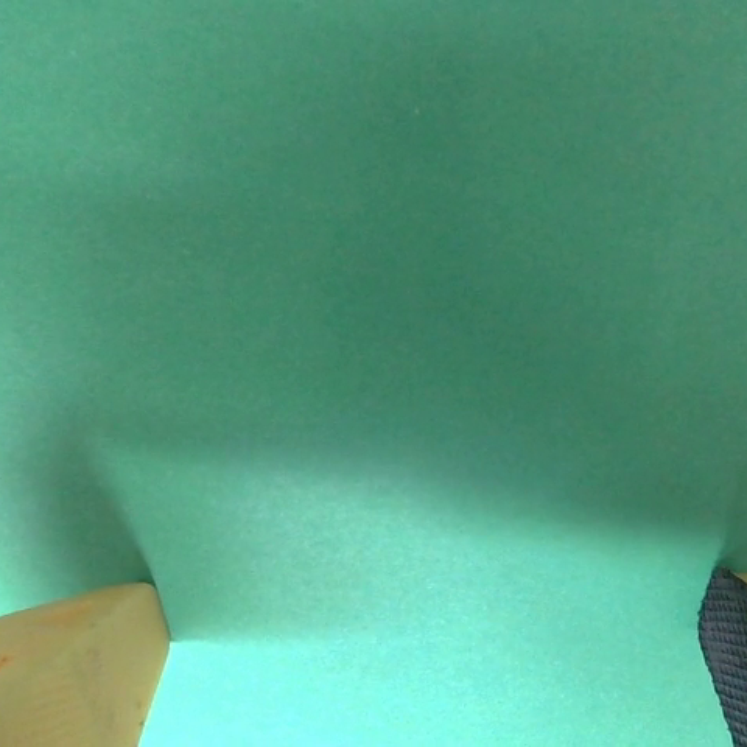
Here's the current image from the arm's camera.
Range to the green sheet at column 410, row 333, in centimeters?
Answer: 7.3 cm
The gripper should point straight at the green sheet. How far must it move in each in-plane direction, in centimeters?
Answer: 0.4 cm left, then 4.5 cm up
